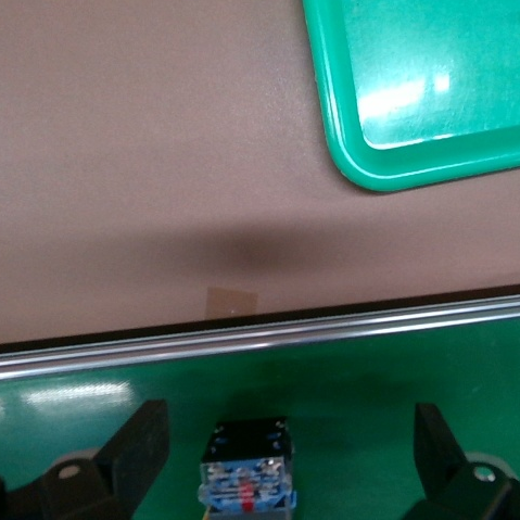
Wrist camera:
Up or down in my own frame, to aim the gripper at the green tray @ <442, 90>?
up
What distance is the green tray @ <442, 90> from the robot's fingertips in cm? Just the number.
18.2
